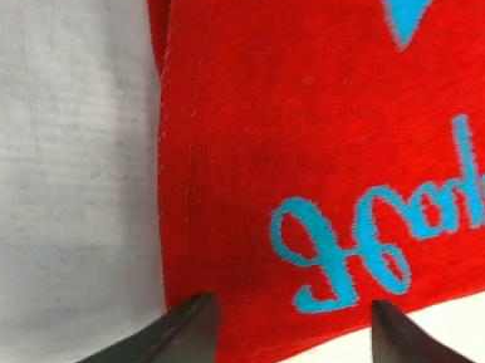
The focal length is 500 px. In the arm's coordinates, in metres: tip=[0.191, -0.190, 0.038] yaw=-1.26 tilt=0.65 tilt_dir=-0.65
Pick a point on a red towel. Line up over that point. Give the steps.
Red towel: pixel (414, 124)
Spot straight below the gripper: (259, 272)
Offset right in the image ≈ 0.061 m
Offset up in the image ≈ 0.042 m
Image right, in the arm's axes = (cos(yaw), sin(yaw)) = (cos(-1.26), sin(-1.26)) = (0.306, -0.952)
Image up, in the arm's axes = (-sin(yaw), cos(yaw)) = (0.952, 0.306)
Move = offset right · image right + offset up · image up = 0.061 · (0.306, -0.952) + 0.042 · (0.952, 0.306) = (0.059, -0.045) m
New position = tip + move = (0.191, -0.190) + (0.059, -0.045) = (0.250, -0.235) m
Length of the move = √(0.059² + (-0.045)²) = 0.074 m
Lined up already (within 0.02 m)? 0.074 ≥ 0.02, so no
